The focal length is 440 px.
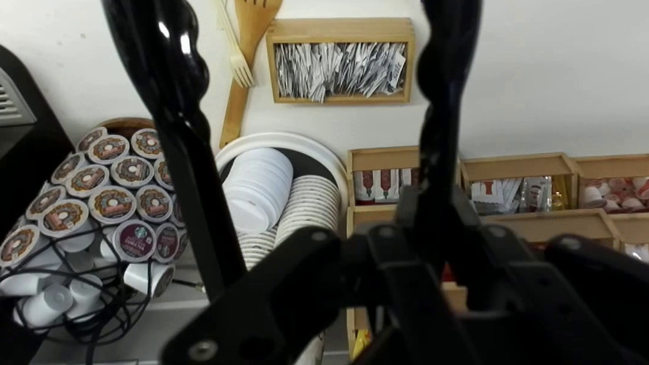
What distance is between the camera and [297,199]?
649mm

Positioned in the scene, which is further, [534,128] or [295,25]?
[534,128]

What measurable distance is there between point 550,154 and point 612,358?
0.678 meters

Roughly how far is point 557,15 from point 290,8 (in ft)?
1.101

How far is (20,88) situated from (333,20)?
1.385ft

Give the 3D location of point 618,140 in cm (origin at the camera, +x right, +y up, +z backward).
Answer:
(44.8, 6.4, -65.4)

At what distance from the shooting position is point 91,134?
63.6cm

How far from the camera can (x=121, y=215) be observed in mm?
528

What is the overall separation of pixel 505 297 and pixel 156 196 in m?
0.537

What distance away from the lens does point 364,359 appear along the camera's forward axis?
8.5 centimetres

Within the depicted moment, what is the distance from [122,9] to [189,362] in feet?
0.273

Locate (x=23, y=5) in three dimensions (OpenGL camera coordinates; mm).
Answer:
(-373, 221, -565)

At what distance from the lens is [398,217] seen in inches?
5.75

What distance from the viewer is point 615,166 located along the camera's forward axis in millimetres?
663

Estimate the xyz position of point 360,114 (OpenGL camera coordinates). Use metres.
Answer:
(0.053, 0.099, -0.641)

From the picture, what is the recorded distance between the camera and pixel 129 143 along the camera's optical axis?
61.2 cm

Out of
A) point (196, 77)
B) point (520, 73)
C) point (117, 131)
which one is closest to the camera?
point (196, 77)

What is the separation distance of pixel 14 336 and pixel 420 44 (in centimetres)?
62.6

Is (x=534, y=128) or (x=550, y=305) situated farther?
(x=534, y=128)

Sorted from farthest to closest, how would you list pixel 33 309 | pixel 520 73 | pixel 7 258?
pixel 520 73 → pixel 33 309 → pixel 7 258

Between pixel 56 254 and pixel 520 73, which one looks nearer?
pixel 56 254

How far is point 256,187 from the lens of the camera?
604 millimetres

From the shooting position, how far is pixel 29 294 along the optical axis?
0.532 m
